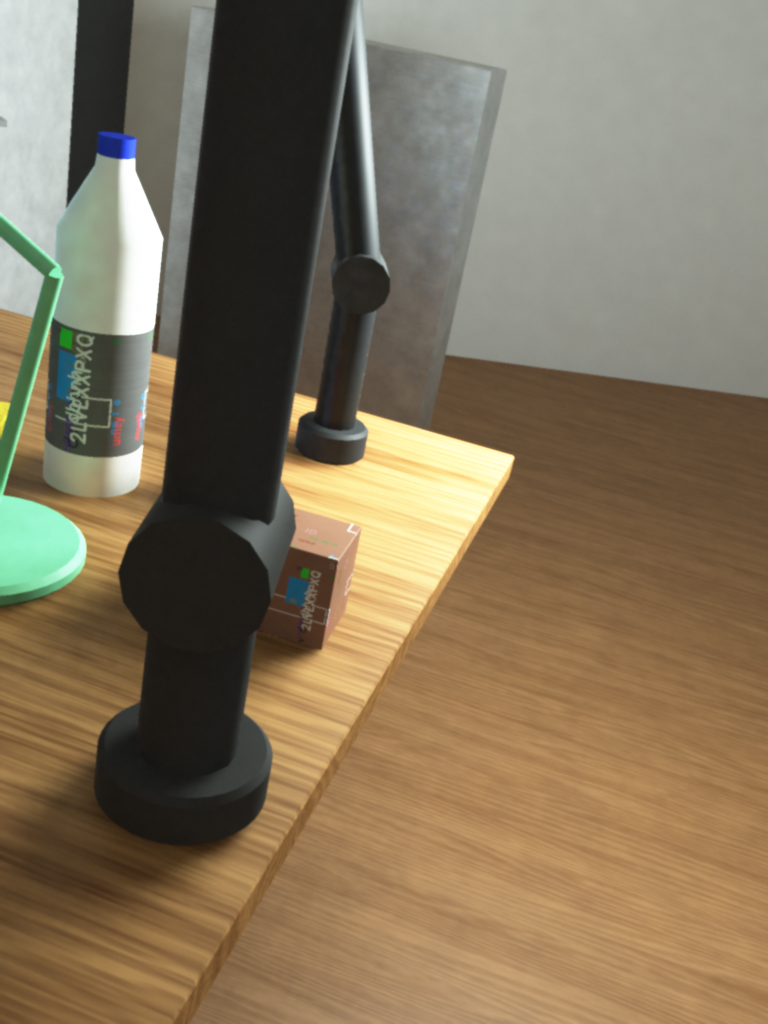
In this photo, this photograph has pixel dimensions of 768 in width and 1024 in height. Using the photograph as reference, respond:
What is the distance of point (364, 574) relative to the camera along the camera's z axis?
0.949 m

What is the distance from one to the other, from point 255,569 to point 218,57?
23.8 centimetres

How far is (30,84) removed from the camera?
2.316m

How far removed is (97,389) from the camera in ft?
3.082

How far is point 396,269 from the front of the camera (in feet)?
8.145

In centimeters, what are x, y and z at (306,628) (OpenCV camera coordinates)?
(-5.9, 8.9, 82.3)

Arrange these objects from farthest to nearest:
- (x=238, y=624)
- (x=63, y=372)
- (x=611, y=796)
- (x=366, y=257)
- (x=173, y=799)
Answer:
(x=611, y=796) → (x=366, y=257) → (x=63, y=372) → (x=173, y=799) → (x=238, y=624)

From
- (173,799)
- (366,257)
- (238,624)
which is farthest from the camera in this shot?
(366,257)

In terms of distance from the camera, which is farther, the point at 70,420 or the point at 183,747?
the point at 70,420

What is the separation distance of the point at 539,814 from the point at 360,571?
0.839 m

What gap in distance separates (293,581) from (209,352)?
0.322 metres

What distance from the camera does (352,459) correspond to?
1156 mm

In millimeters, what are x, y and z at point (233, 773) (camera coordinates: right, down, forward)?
(-88, 152, 630)

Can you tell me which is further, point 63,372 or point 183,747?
point 63,372

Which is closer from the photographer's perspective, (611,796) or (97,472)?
(97,472)

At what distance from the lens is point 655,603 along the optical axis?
2.340 meters

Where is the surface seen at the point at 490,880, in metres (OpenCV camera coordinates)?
(0.147, 0.509, 1.495)

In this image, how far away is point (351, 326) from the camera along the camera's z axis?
1100 mm

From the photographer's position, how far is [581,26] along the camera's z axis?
130.81 inches

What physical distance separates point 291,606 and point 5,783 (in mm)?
253

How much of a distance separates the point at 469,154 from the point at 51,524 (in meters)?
1.713

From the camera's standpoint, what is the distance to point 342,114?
1011 mm

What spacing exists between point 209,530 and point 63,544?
0.367m
